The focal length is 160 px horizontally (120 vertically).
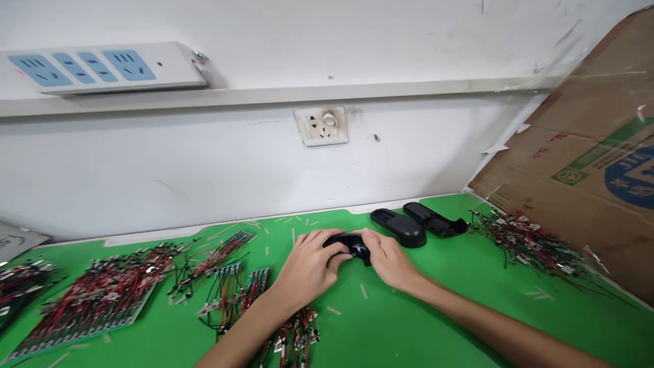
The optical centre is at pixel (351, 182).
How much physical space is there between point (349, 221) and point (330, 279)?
0.170 metres

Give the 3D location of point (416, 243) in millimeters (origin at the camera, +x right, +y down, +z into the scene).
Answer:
(126, 157, 315)

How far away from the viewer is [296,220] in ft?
1.313

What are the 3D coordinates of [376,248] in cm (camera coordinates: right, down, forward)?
(3.7, 13.3, 24.8)

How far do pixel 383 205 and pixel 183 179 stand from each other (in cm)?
45.6

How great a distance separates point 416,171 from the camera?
1.390 ft

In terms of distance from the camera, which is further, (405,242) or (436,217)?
(436,217)

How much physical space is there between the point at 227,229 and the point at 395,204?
0.425 meters

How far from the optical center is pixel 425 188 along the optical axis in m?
0.475

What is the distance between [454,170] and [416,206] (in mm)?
177

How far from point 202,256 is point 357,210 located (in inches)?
13.51

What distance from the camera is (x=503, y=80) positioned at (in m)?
0.272

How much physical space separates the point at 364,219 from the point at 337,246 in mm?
146

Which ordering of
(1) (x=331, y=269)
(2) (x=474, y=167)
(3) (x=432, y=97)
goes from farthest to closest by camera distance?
1. (2) (x=474, y=167)
2. (3) (x=432, y=97)
3. (1) (x=331, y=269)

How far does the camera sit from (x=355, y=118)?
0.297 m

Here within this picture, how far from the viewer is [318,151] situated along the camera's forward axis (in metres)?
0.335

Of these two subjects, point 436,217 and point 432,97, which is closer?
point 432,97

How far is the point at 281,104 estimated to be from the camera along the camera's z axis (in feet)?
0.844

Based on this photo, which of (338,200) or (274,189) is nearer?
(274,189)

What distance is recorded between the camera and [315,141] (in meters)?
0.309

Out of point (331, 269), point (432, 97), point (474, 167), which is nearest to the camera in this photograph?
point (331, 269)

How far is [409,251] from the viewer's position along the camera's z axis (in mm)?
319

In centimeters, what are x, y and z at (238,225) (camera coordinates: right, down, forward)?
(-27.8, 13.8, 39.3)
